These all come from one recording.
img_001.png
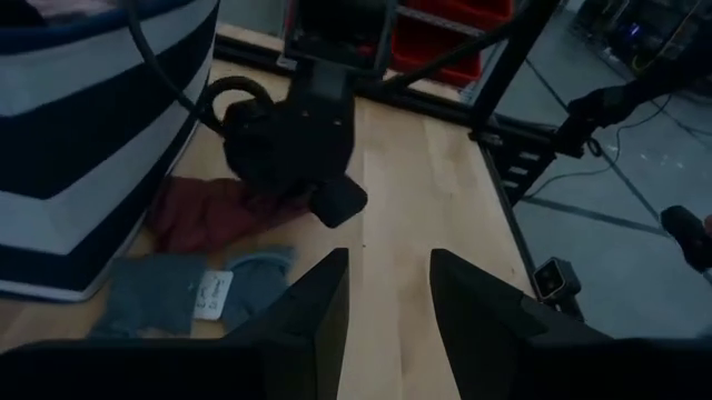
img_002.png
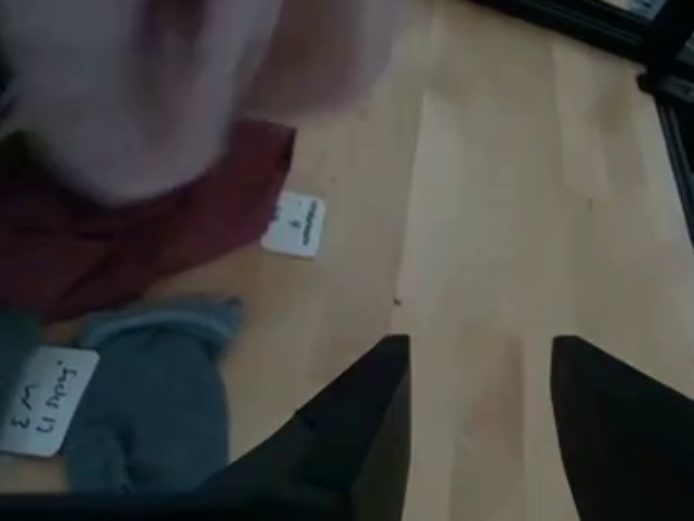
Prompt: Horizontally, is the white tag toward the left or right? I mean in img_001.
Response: left

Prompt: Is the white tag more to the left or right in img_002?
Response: left

